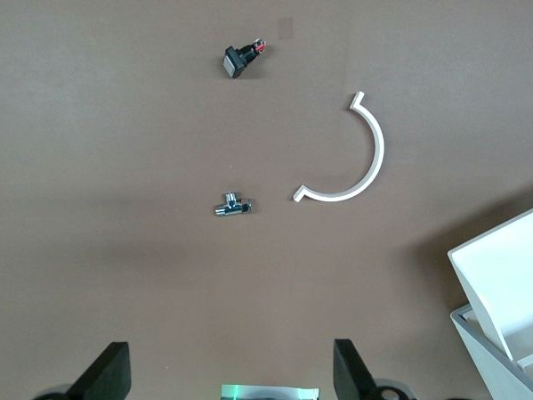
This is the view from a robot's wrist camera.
the white curved clip distance from viewpoint: 55.6 cm.
Hand cam up/down from the tool axis for the white curved clip: Up.
lateral gap from the fingertips to the white curved clip: Right 8.6 cm.
